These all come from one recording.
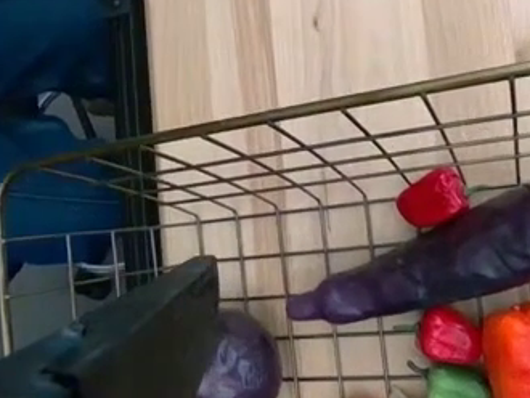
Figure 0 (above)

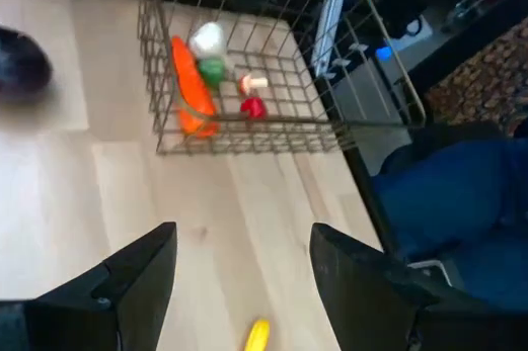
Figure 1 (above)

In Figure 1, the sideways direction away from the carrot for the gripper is right.
